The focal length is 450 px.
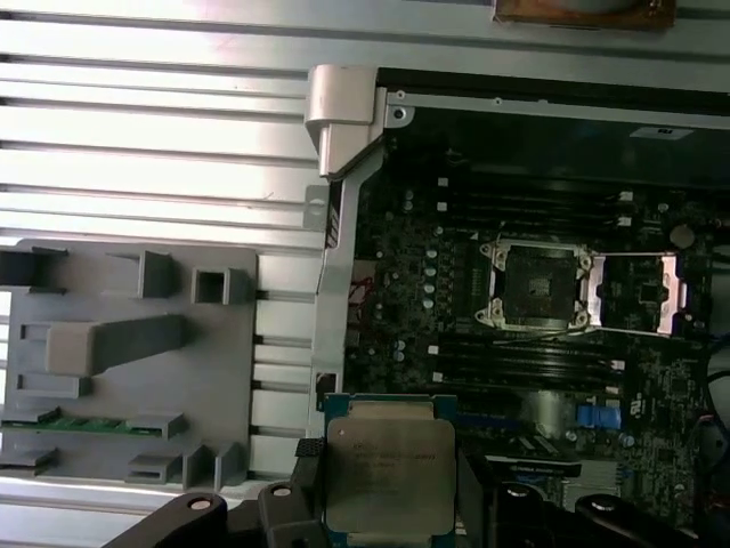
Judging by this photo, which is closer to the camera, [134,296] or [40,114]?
[134,296]

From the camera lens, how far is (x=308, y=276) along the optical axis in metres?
0.402

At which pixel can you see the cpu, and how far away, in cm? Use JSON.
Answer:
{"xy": [389, 469], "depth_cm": 14.9}

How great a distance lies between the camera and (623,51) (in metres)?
0.403

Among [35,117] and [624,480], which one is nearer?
[624,480]

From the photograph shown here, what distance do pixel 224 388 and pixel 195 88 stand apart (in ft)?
0.891

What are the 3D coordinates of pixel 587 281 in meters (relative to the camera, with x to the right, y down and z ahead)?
(0.183, 0.002, 0.367)

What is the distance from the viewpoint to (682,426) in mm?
370

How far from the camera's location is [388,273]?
1.236 ft

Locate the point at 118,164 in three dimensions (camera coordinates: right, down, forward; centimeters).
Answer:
(-22.3, -10.3, 40.9)

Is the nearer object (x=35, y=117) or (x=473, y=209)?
(x=473, y=209)

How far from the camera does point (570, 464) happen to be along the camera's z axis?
302mm

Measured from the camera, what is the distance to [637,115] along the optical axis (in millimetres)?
228

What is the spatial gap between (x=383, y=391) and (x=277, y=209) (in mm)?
183

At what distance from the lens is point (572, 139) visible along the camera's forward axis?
270 mm

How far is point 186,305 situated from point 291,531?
0.338m

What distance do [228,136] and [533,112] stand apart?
27.7 cm

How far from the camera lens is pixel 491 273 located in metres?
0.373
